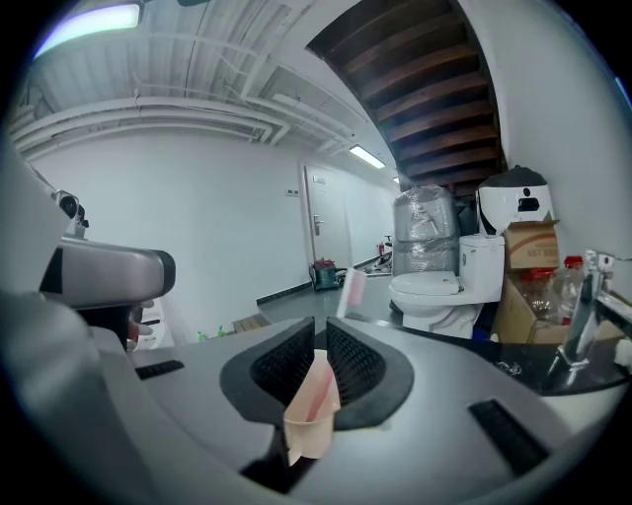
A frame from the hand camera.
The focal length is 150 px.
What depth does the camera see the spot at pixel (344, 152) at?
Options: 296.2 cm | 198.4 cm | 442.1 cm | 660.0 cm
296.2 cm
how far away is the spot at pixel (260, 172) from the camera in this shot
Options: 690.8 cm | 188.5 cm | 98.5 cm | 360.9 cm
188.5 cm
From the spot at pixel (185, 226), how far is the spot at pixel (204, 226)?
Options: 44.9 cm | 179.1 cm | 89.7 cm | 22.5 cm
22.5 cm
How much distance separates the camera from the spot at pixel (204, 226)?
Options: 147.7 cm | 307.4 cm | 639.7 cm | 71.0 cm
147.7 cm
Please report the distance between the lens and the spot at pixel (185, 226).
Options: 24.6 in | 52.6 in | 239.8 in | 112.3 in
52.6 in
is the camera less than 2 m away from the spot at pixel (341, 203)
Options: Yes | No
No
